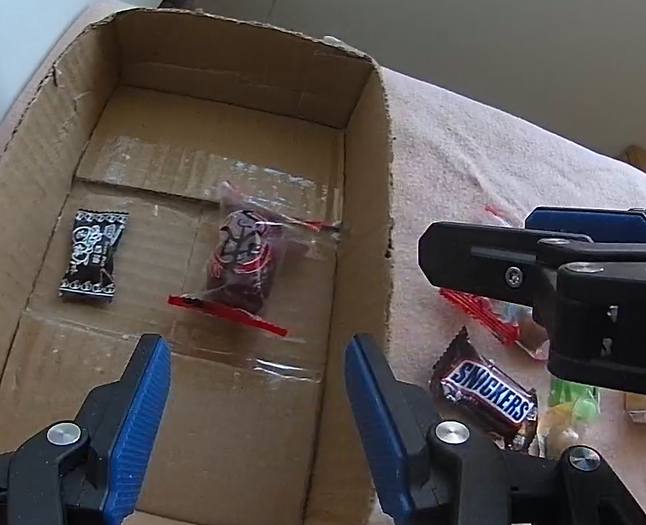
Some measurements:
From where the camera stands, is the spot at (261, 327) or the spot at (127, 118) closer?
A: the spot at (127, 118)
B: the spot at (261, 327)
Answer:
B
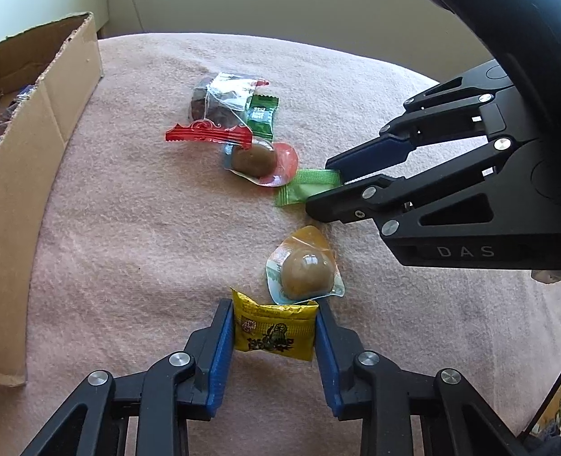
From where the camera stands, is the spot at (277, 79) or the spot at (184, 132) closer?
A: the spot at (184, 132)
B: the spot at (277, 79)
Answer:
A
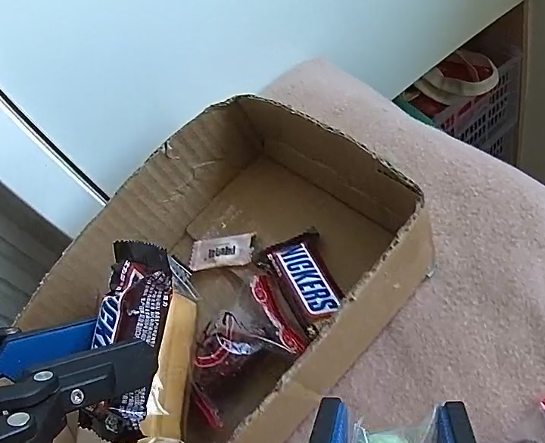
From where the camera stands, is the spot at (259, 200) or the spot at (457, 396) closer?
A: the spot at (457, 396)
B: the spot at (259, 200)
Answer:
A
